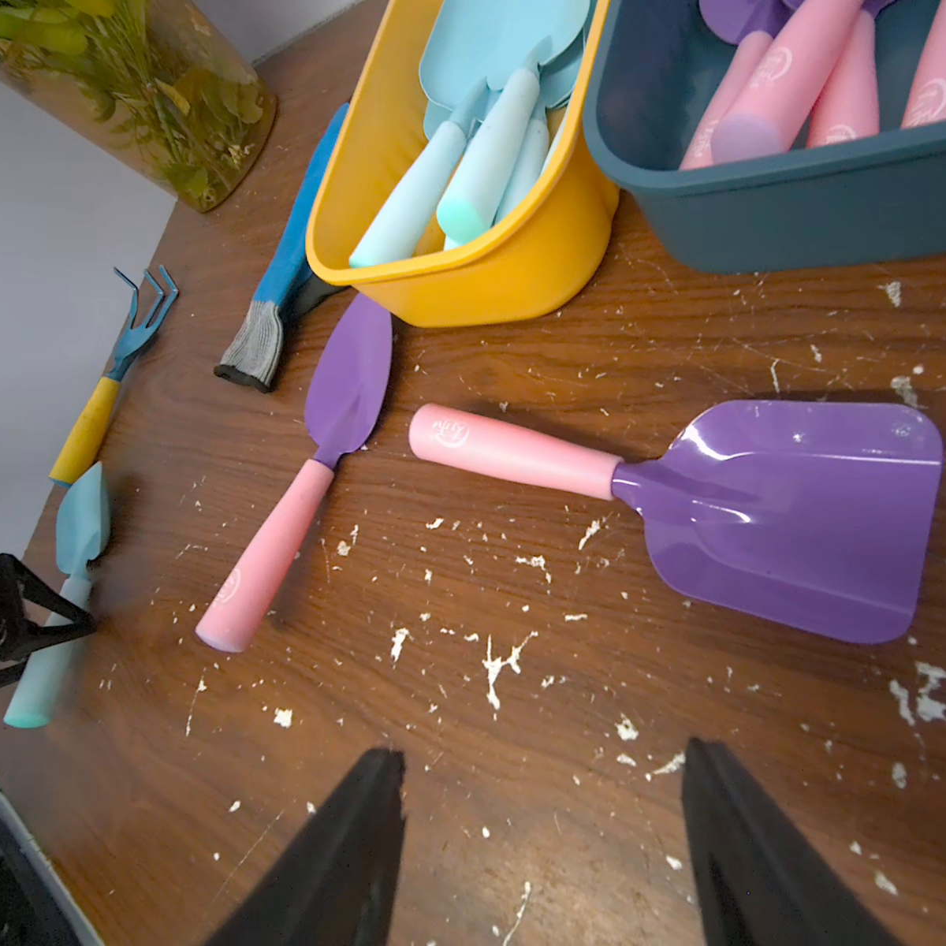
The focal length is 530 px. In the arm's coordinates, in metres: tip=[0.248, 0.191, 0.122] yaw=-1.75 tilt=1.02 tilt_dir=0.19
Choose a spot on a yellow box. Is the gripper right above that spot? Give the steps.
Yellow box: pixel (508, 277)
Where the gripper would land: (691, 769)
Offset right in the image ≈ -0.043 m
Offset up in the image ≈ 0.181 m
Image right, in the arm's axes = (cos(yaw), sin(yaw)) = (cos(-1.75), sin(-1.75)) = (-0.178, -0.984)
Image up, in the arm's axes = (-sin(yaw), cos(yaw)) = (0.984, -0.178)
Move = offset right · image right + offset up · image up = -0.043 · (-0.178, -0.984) + 0.181 · (0.984, -0.178) = (0.186, 0.010) m
Goal = tip + move = (0.248, 0.191) + (0.186, 0.010) = (0.434, 0.201) m
Distance to move = √(0.186² + 0.010²) = 0.186 m
Lined up (within 0.02 m)? 0.186 ≥ 0.02, so no
